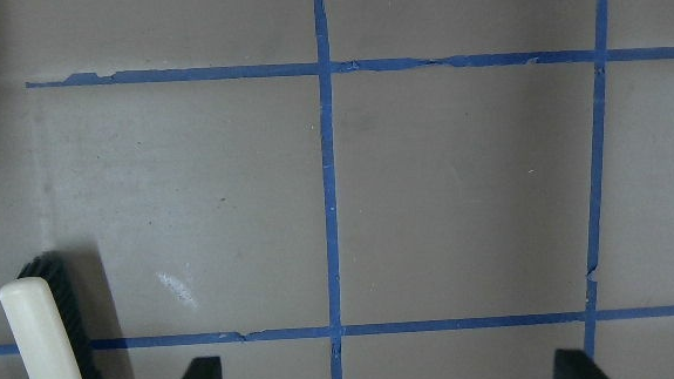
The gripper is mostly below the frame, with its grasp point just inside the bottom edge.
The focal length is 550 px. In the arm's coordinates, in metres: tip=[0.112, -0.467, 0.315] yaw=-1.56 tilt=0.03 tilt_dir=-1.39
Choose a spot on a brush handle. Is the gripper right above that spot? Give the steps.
Brush handle: pixel (29, 306)
Going straight down, the gripper lands at: (345, 196)
Gap right in the picture ≈ -0.253 m
Gap up in the picture ≈ -0.072 m
Picture right, in the arm's axes = (cos(yaw), sin(yaw)) = (cos(-1.56), sin(-1.56)) = (0.011, -1.000)
Picture up, in the arm's axes = (-sin(yaw), cos(yaw)) = (1.000, 0.011)
Move = gap right × picture right + gap up × picture up = -0.253 × (0.011, -1.000) + (-0.072) × (1.000, 0.011) = (-0.075, 0.252) m
Target = tip + move = (0.112, -0.467) + (-0.075, 0.252) = (0.037, -0.215) m
Distance to move = √((-0.075)² + 0.252²) = 0.263 m
Lined up (within 0.02 m)? 0.263 ≥ 0.02, so no
